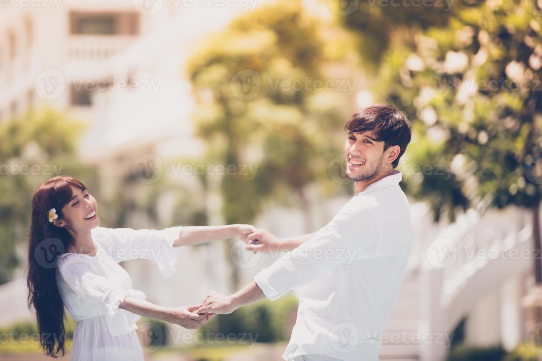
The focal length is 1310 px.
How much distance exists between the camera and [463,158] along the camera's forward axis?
46.6ft

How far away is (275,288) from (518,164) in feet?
27.8

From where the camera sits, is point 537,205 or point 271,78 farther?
point 271,78

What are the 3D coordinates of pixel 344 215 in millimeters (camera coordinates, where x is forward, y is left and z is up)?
(5201, -292, -140)

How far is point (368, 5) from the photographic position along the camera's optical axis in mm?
20405

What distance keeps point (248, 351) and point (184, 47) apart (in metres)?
10.3

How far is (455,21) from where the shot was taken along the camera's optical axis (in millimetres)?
13596

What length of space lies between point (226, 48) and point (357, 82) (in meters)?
4.38

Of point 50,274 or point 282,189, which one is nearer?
point 50,274

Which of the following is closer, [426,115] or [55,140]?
[426,115]

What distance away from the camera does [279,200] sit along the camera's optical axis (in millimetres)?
24760

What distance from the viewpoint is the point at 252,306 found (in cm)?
2131

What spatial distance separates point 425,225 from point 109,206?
10.8 meters

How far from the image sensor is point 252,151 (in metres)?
24.5

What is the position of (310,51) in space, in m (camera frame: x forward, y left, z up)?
(25.53, -0.77, 2.52)

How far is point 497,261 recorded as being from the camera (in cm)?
1685

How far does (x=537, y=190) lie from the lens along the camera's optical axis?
1338cm

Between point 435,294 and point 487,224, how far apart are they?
1.31 meters

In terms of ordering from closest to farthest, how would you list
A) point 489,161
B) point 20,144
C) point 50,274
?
point 50,274, point 489,161, point 20,144

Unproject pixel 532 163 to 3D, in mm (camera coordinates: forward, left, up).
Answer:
(13280, -2646, 174)

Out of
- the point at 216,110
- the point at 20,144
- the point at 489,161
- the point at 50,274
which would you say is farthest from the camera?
the point at 20,144

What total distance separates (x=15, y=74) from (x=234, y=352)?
21.7 meters

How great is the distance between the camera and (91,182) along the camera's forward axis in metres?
29.0
